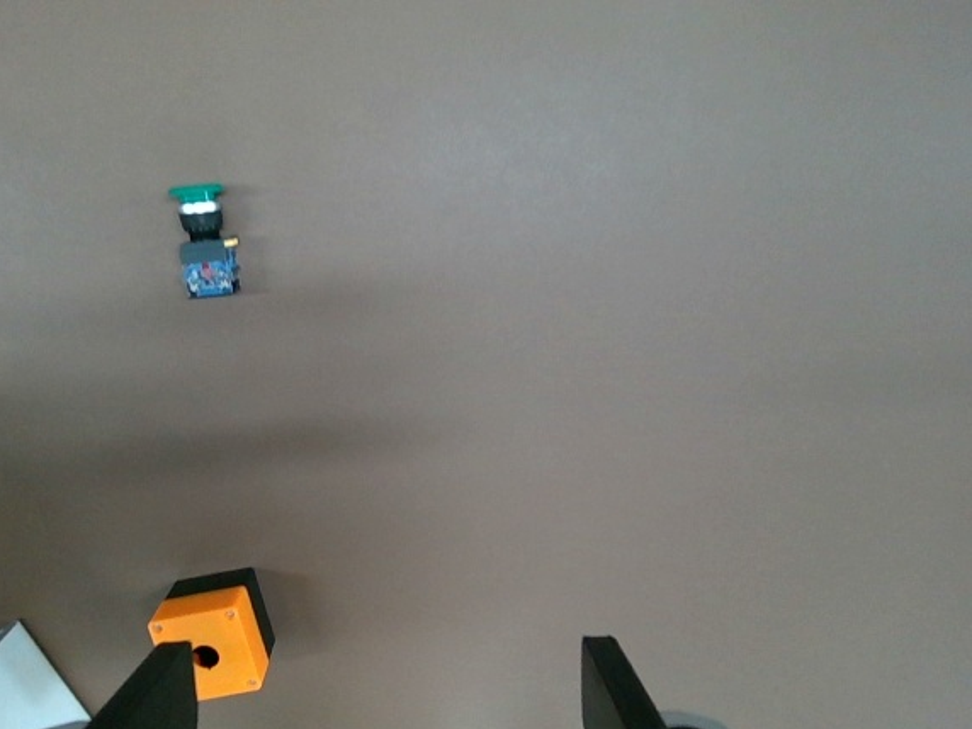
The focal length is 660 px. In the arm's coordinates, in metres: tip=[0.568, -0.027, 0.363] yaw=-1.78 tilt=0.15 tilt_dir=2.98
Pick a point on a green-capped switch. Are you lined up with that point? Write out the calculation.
Green-capped switch: at (203, 243)
Going straight down, the gripper lands at: (410, 363)
Gap right in the image ≈ -0.146 m
Gap up in the image ≈ 0.094 m
Image right, in the arm's axes = (cos(yaw), sin(yaw)) = (cos(-1.78), sin(-1.78)) = (-0.208, -0.978)
Image up, in the arm's axes = (-sin(yaw), cos(yaw)) = (0.978, -0.208)
Move = gap right * image right + gap up * image up = -0.146 * (-0.208, -0.978) + 0.094 * (0.978, -0.208) = (0.122, 0.123) m
Goal = tip + move = (0.568, -0.027) + (0.122, 0.123) = (0.690, 0.096) m
Distance to move = sqrt(0.122^2 + 0.123^2) = 0.173 m
Lined up (within 0.02 m)? 0.173 >= 0.02, so no
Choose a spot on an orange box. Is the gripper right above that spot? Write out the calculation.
Orange box: at (216, 632)
Going straight down, the gripper lands at: (410, 363)
Gap right in the image ≈ -0.154 m
Gap up in the image ≈ -0.200 m
Image right, in the arm's axes = (cos(yaw), sin(yaw)) = (cos(-1.78), sin(-1.78)) = (-0.208, -0.978)
Image up, in the arm's axes = (-sin(yaw), cos(yaw)) = (0.978, -0.208)
Move = gap right * image right + gap up * image up = -0.154 * (-0.208, -0.978) + (-0.200) * (0.978, -0.208) = (-0.164, 0.192) m
Goal = tip + move = (0.568, -0.027) + (-0.164, 0.192) = (0.404, 0.165) m
Distance to move = sqrt((-0.164)^2 + 0.192^2) = 0.253 m
Lined up (within 0.02 m)? 0.253 >= 0.02, so no
